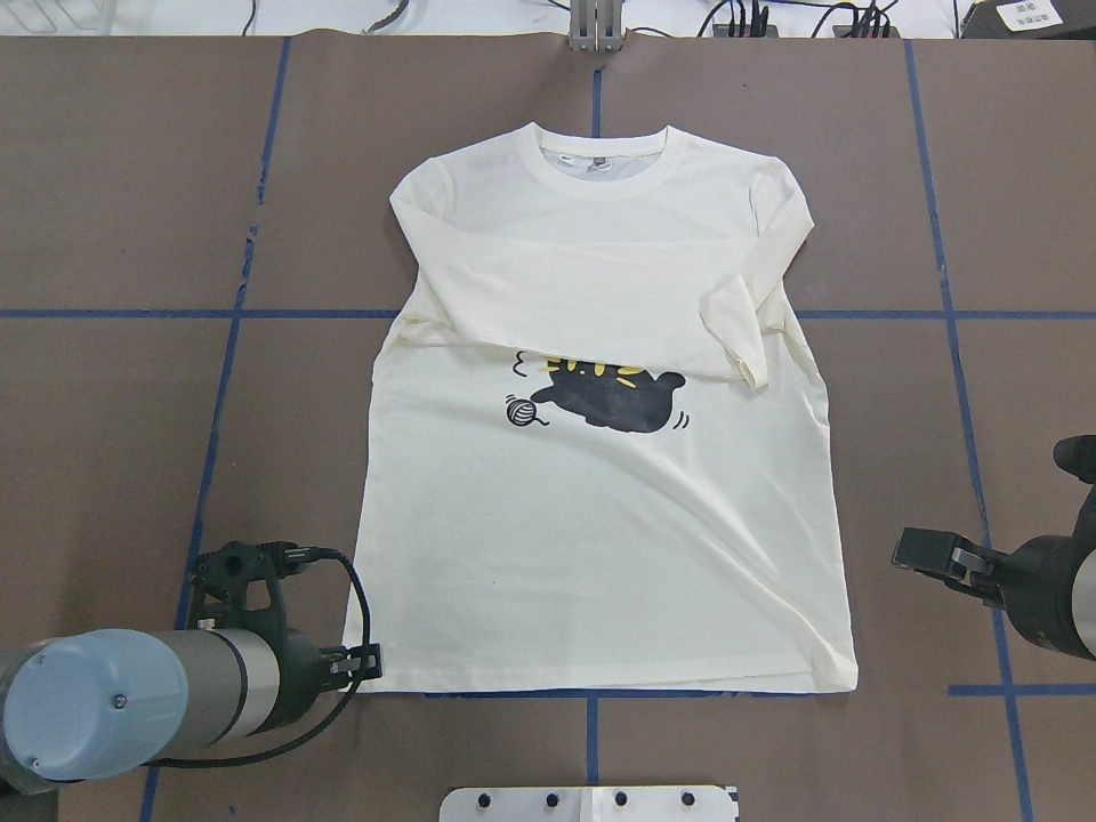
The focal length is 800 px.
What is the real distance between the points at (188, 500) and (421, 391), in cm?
25.9
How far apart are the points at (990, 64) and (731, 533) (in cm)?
71.5
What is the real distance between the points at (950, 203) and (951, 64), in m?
0.215
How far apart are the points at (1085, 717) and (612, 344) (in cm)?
58.9
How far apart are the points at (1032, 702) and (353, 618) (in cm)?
65.6
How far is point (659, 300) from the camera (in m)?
0.899
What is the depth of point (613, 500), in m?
0.820
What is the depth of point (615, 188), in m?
0.953
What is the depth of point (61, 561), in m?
0.793
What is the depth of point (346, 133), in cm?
98.1
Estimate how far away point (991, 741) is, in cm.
74.4
